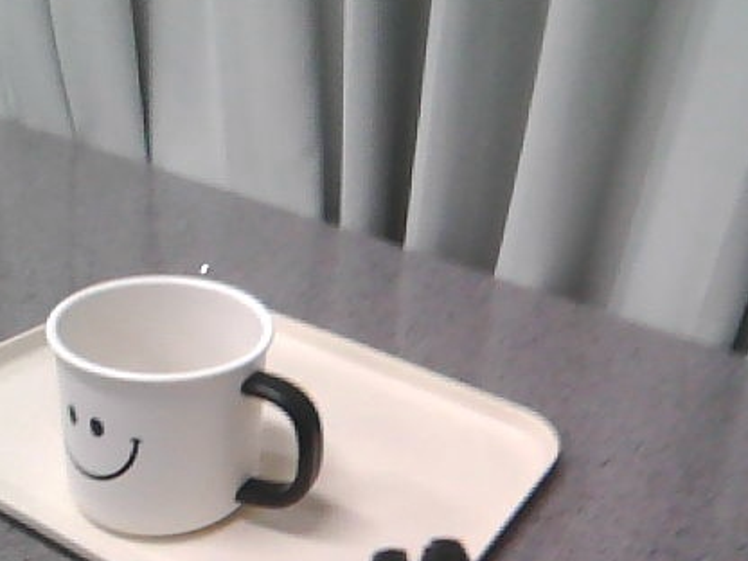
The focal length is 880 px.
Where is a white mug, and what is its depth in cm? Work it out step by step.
Position in the image: (159, 355)
Endpoints: (168, 275), (205, 524)
Apparent size = √((205 - 168)² + (524 - 275)²) = 252 px
Real size ≈ 12.0 cm
Distance from the camera = focal length × real size / apparent size = 880 × 12.0 / 252 = 41.9 cm
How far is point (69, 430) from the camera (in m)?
0.379
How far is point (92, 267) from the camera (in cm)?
63.6
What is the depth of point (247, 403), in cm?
38.0
